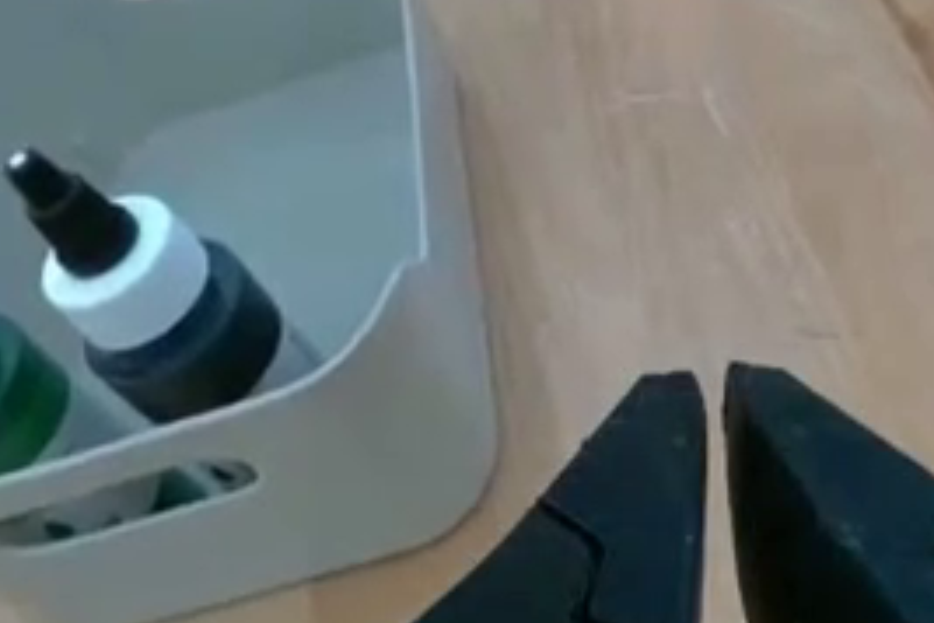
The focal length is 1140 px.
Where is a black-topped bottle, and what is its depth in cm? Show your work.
Position in the image: (194, 344)
Opposite edges: (85, 341), (193, 232)
Size in pixels = √((193 - 85)² + (341 - 232)²) = 153 px
Physical size ≈ 2.9 cm
Depth = focal length × physical size / size in pixels = 1140 × 2.9 / 153 = 21.6 cm
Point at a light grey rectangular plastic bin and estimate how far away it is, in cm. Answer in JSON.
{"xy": [243, 96], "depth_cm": 39.4}
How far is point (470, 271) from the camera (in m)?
0.299
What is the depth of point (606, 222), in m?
0.323
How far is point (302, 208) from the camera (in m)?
0.356
